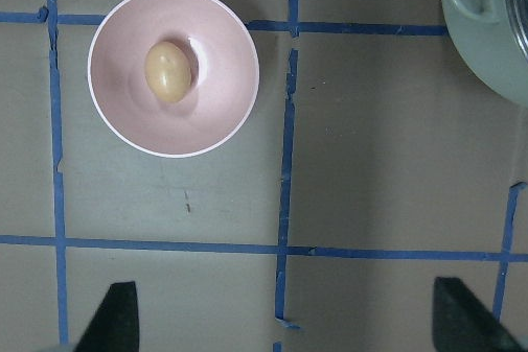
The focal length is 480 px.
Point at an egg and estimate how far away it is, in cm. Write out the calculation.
Pixel: (165, 65)
Opposite edges: (167, 42), (167, 101)
Apparent size = 101 - 42 = 59 px
Real size ≈ 5.6 cm
Distance from the camera = focal length * real size / apparent size = 480 * 5.6 / 59 = 45.6 cm
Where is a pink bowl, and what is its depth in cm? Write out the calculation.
Pixel: (182, 16)
Opposite edges: (88, 72), (258, 72)
Apparent size = 258 - 88 = 170 px
Real size ≈ 14.8 cm
Distance from the camera = focal length * real size / apparent size = 480 * 14.8 / 170 = 41.8 cm
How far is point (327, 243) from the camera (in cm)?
51.8
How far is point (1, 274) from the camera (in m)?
0.530
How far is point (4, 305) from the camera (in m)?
0.538
